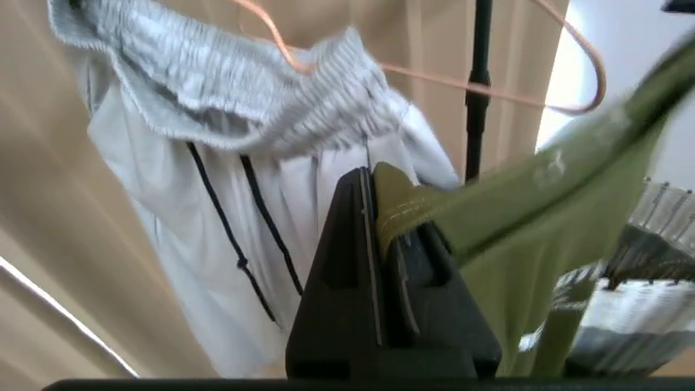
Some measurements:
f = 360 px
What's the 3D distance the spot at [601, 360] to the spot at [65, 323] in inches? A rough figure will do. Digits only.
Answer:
38
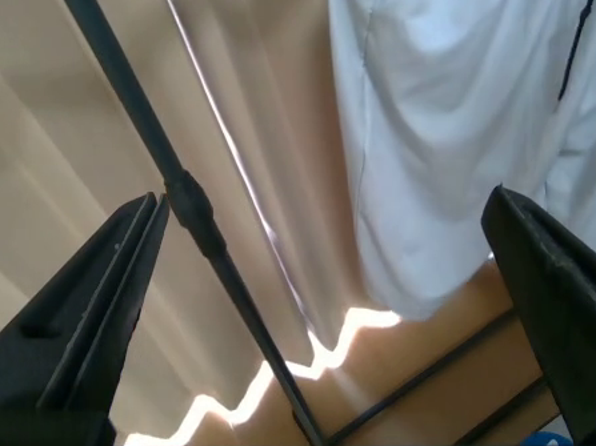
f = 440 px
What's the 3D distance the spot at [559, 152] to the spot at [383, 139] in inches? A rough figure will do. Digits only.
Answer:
7
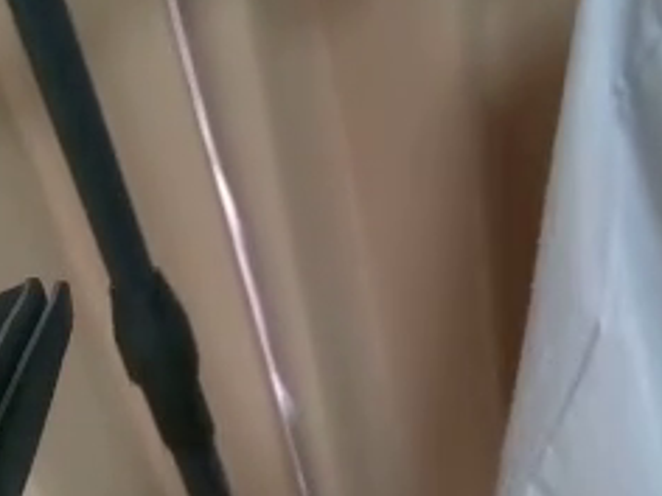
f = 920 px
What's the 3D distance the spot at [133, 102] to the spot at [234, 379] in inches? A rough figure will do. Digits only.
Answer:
10
